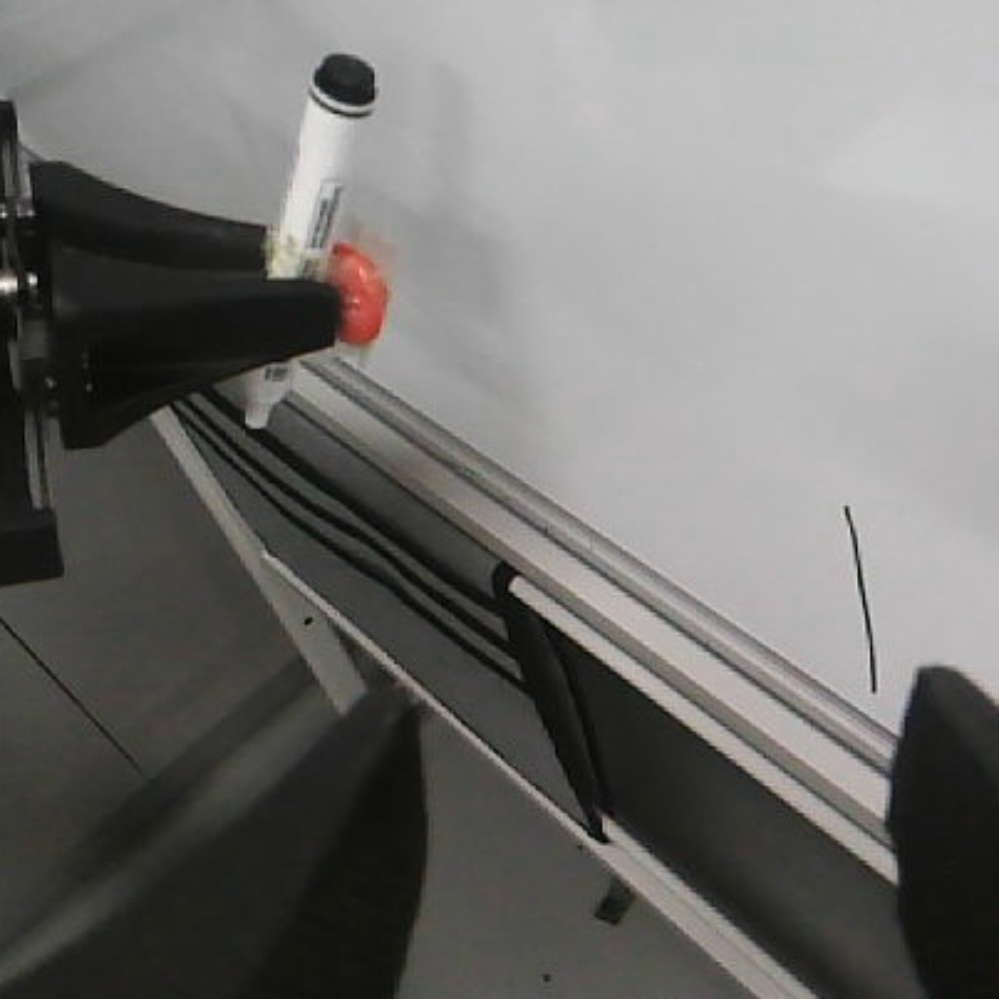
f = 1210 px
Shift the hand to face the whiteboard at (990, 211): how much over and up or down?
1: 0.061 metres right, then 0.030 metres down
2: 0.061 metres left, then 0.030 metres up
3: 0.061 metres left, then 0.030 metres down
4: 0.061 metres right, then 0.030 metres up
4: 0.061 metres right, then 0.030 metres up

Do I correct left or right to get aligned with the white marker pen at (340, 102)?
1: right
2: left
2: left

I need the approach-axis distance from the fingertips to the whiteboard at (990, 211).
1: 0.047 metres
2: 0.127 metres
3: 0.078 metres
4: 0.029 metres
2: 0.127 metres

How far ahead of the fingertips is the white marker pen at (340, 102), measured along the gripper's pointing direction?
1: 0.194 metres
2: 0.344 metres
1: 0.194 metres

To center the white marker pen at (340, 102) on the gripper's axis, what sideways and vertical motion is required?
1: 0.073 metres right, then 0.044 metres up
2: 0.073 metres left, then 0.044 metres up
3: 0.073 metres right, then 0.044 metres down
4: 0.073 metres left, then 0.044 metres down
2: 0.073 metres left, then 0.044 metres up

